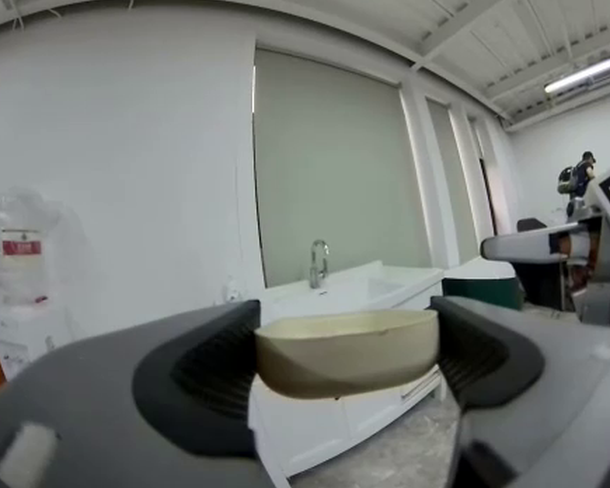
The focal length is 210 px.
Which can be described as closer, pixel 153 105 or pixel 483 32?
pixel 153 105

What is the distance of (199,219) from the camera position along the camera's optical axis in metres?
0.99

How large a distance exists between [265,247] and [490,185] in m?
3.30

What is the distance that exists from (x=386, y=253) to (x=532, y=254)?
1.52 metres

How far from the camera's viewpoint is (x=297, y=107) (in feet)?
4.27

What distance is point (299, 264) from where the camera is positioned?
1.32 metres

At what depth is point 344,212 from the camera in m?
1.44

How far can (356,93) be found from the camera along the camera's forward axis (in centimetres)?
149.5

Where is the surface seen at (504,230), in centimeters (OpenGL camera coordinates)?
(290.4, 6.6, -232.4)

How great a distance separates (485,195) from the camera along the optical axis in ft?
6.50

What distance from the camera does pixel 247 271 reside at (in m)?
1.08

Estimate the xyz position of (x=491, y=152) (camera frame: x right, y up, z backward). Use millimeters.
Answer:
(2782, 1283, -2224)

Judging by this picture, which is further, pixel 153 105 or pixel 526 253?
pixel 153 105

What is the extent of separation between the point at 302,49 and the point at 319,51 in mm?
142

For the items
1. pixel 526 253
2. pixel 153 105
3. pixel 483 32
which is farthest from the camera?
pixel 483 32

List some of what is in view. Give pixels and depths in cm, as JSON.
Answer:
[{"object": "white sink", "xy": [359, 283], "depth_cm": 118.1}, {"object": "dish", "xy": [348, 349], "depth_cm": 7.3}]

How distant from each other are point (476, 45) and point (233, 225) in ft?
9.70

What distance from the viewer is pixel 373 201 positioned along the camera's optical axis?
1537 mm
